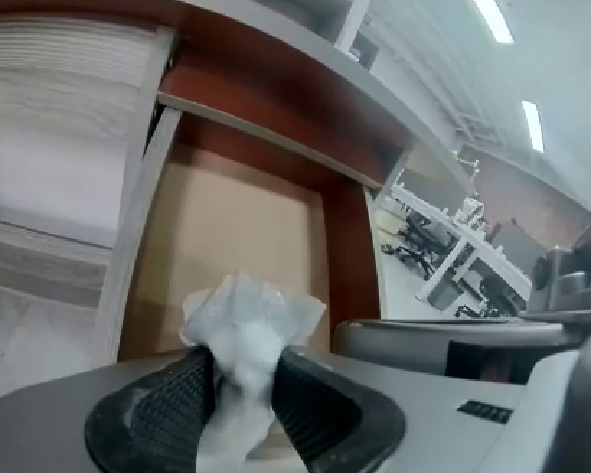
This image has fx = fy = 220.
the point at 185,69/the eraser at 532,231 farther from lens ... Not in view.
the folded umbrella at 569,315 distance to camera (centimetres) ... Folded umbrella not found.
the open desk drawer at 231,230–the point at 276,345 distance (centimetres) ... 12
